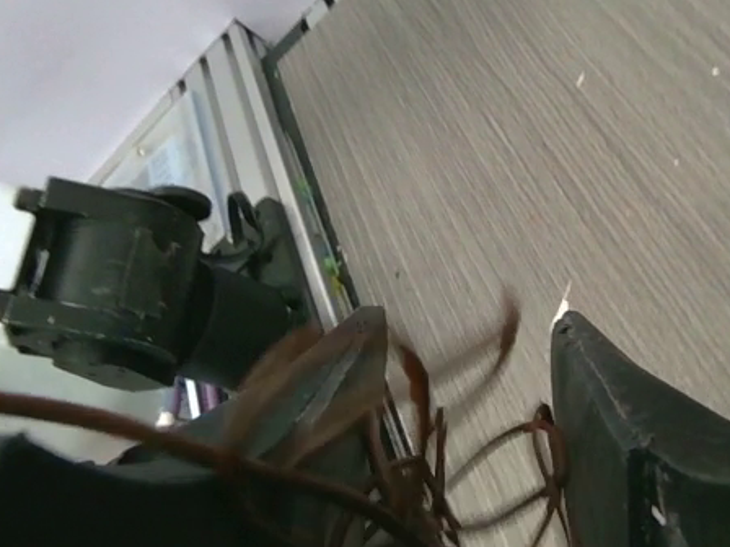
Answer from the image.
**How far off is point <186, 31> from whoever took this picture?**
Approx. 60.9 cm

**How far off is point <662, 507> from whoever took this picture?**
Approx. 5.7 cm

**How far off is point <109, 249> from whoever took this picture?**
Approx. 32.6 cm

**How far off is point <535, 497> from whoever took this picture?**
Approx. 28.9 cm

